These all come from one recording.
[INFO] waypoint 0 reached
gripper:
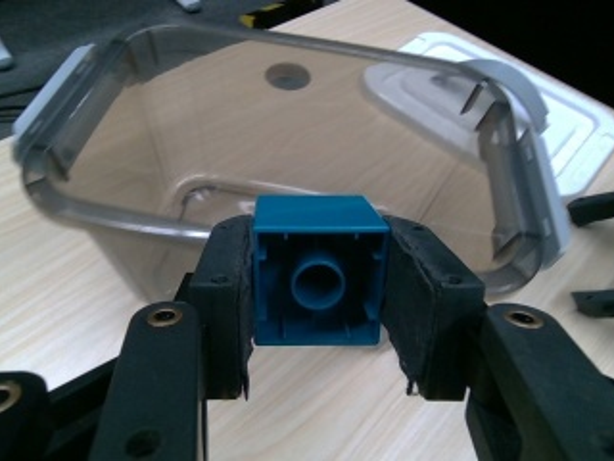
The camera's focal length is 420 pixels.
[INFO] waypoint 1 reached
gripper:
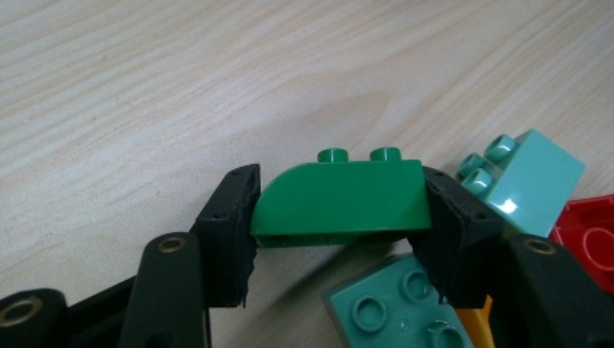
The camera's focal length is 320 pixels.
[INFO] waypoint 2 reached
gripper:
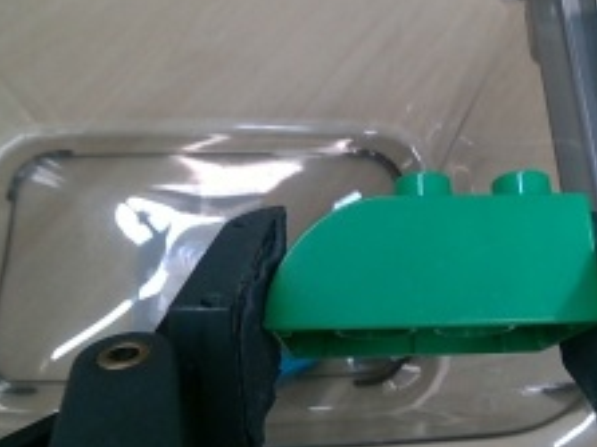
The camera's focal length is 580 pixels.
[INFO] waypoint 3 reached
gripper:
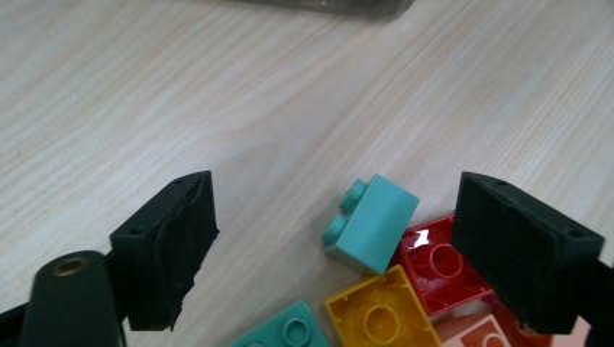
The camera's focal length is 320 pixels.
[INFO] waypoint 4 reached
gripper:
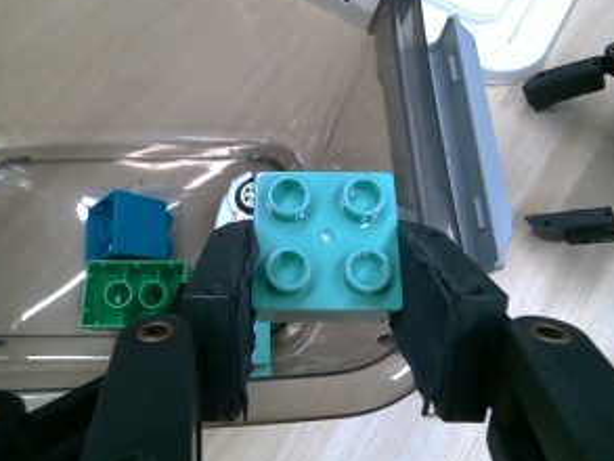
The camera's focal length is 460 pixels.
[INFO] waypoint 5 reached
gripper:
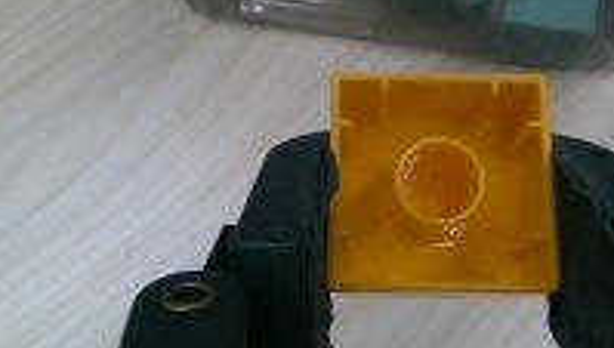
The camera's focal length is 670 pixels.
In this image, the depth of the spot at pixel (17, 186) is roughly 10.3 inches.
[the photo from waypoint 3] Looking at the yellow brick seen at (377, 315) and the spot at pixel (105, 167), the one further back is the spot at pixel (105, 167).
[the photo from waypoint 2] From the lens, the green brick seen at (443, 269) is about 3.0 inches away.
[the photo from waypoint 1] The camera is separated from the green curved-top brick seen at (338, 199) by 3.1 inches.
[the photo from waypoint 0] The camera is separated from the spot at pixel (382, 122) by 11.7 inches.
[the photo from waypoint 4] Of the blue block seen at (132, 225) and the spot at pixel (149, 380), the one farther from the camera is the blue block seen at (132, 225).
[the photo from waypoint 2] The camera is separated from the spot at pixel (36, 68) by 11.4 inches.
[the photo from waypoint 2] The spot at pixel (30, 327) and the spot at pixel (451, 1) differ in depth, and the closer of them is the spot at pixel (30, 327).
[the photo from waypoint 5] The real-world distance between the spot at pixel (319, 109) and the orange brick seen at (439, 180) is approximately 6.1 inches.
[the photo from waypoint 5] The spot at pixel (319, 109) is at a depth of 10.2 inches.
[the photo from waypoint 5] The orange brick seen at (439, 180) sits 4.3 inches from the camera.
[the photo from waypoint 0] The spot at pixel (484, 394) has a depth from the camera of 2.9 inches.
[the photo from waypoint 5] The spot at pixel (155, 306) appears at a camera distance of 2.8 inches.
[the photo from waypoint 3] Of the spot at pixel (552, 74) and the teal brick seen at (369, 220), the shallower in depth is the teal brick seen at (369, 220).
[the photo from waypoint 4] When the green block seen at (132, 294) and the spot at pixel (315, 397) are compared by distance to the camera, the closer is the spot at pixel (315, 397).
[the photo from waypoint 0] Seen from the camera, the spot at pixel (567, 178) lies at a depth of 15.4 inches.
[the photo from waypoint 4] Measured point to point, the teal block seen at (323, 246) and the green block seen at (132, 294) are 5.5 inches apart.
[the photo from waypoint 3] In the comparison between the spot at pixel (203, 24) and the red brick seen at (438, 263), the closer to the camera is the red brick seen at (438, 263).
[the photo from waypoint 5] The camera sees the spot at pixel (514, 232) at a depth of 4.2 inches.
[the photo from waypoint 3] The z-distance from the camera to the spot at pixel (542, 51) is 7.2 inches.
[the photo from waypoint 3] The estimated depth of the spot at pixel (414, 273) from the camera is 4.7 inches.
